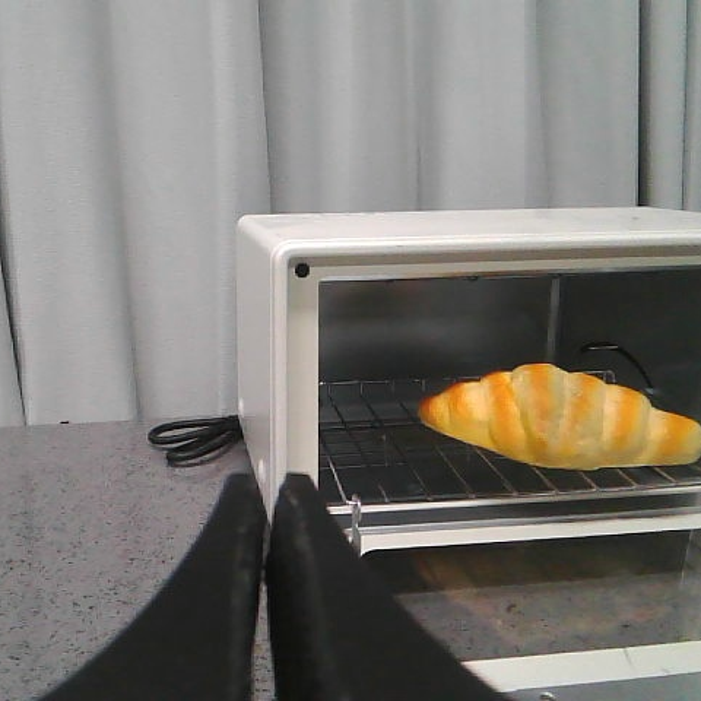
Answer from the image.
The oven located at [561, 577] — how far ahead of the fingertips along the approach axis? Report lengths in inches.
10.1 in
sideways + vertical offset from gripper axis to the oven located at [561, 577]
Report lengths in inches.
right: 7.1 in, down: 8.9 in
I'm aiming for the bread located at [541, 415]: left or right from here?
right
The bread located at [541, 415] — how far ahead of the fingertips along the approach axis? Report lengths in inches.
10.0 in
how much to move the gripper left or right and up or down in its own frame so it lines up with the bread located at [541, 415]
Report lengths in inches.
right: 6.1 in, down: 4.6 in
